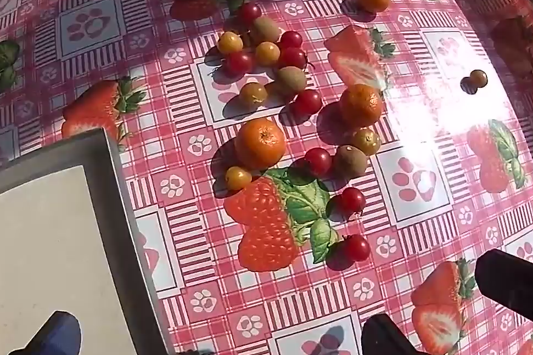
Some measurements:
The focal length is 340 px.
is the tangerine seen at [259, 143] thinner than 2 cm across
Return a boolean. false
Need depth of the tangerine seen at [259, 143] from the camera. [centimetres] The tangerine seen at [259, 143] sits about 24.5 cm away.
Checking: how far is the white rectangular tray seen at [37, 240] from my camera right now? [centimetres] Roughly 27.0 cm from the viewpoint.
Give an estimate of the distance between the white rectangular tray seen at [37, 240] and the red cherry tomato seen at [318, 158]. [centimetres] That's roughly 24.8 cm.
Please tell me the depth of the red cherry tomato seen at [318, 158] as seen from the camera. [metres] The depth is 0.256 m.
